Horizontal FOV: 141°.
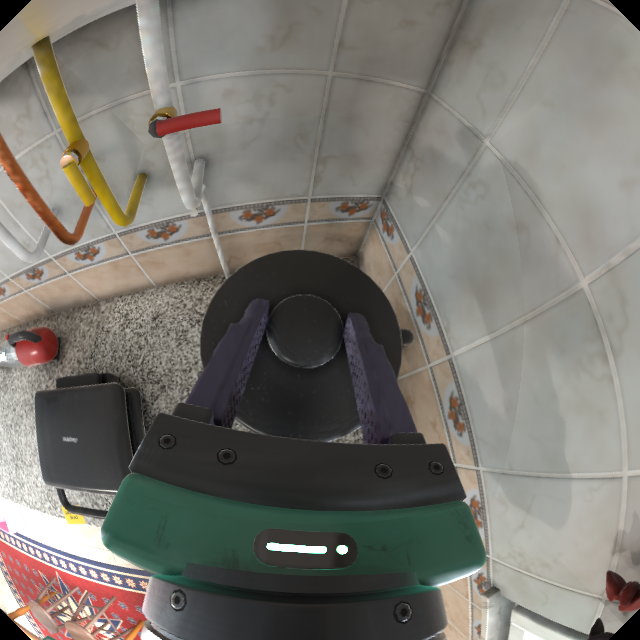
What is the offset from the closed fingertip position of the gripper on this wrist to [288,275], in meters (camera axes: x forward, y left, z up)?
(0.023, 0.015, 0.032)

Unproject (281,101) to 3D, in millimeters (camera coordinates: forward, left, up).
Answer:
(266, 53, 301)

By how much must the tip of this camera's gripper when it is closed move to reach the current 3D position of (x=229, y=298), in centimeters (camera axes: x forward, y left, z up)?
(1.1, 5.7, 1.4)

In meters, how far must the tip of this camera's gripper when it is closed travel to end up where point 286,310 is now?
0.01

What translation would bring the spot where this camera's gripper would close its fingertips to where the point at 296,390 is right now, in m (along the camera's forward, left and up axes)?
(-0.007, 0.007, -0.046)

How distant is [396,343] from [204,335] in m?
0.14

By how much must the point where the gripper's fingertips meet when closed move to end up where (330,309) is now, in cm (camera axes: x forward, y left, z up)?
(0.3, -1.5, 0.6)

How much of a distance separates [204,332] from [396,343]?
0.14 metres

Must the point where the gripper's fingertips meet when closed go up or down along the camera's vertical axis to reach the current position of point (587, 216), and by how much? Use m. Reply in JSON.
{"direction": "up", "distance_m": 0.092}

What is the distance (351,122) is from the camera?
32.0cm

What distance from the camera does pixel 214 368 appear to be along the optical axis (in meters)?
0.09

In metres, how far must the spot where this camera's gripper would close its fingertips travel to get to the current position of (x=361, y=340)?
0.05

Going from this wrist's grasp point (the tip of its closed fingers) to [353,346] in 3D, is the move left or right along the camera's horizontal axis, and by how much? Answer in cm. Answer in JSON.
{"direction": "right", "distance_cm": 2.6}

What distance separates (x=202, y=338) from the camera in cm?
16.6

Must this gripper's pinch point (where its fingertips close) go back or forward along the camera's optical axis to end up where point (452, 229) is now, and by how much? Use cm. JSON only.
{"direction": "forward", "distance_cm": 16.1}

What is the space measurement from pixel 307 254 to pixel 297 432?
5.22 inches

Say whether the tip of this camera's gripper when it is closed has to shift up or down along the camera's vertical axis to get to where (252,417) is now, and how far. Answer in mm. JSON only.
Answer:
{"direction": "down", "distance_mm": 63}

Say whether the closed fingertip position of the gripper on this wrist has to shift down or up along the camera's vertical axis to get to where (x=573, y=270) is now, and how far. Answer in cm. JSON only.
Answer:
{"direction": "up", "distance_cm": 4.6}

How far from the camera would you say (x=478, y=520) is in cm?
30.1

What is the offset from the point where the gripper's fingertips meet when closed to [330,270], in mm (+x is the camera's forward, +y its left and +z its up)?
(31, -16, 37)
